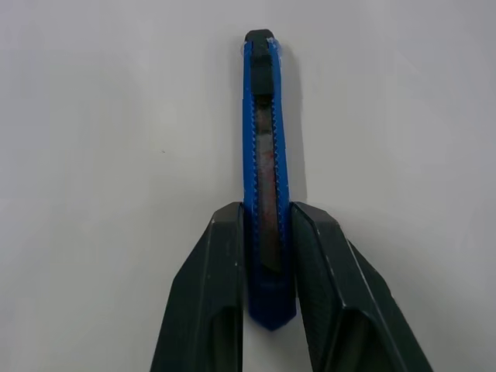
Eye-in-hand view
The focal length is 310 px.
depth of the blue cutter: 10.4 cm.
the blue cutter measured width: 1.4 cm.
